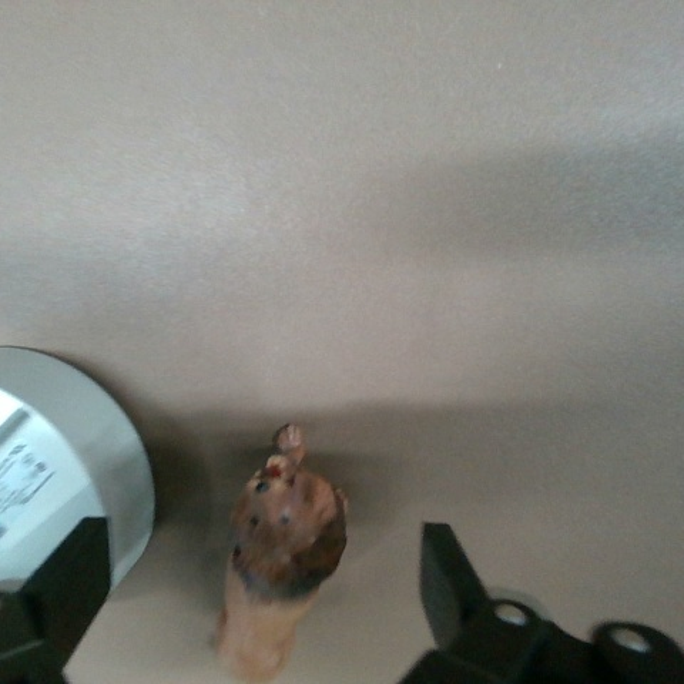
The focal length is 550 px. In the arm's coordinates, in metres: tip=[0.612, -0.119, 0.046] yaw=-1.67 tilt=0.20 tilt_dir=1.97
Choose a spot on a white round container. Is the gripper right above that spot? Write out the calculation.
White round container: at (56, 443)
Where the gripper would land: (266, 556)
Offset right in the image ~ -0.078 m
Offset up in the image ~ 0.025 m
Image right, in the arm's axes = (cos(yaw), sin(yaw)) = (cos(-1.67), sin(-1.67)) = (-0.099, -0.995)
Image up, in the arm's axes = (-sin(yaw), cos(yaw)) = (0.995, -0.099)
Move = offset right * image right + offset up * image up = -0.078 * (-0.099, -0.995) + 0.025 * (0.995, -0.099) = (0.033, 0.075) m
Goal = tip + move = (0.612, -0.119) + (0.033, 0.075) = (0.645, -0.044) m
Length of the move = sqrt(0.033**2 + 0.075**2) = 0.082 m
Lined up (within 0.02 m)? 0.082 >= 0.02, so no
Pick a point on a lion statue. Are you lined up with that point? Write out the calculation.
Lion statue: at (287, 550)
Where the gripper would land: (266, 556)
Offset right in the image ~ 0.011 m
Offset up in the image ~ 0.013 m
Image right, in the arm's axes = (cos(yaw), sin(yaw)) = (cos(-1.67), sin(-1.67)) = (-0.099, -0.995)
Image up, in the arm's axes = (-sin(yaw), cos(yaw)) = (0.995, -0.099)
Move = offset right * image right + offset up * image up = 0.011 * (-0.099, -0.995) + 0.013 * (0.995, -0.099) = (0.012, -0.012) m
Goal = tip + move = (0.612, -0.119) + (0.012, -0.012) = (0.624, -0.131) m
Length of the move = sqrt(0.012**2 + (-0.012)**2) = 0.017 m
Lined up (within 0.02 m)? 0.017 < 0.02, so yes
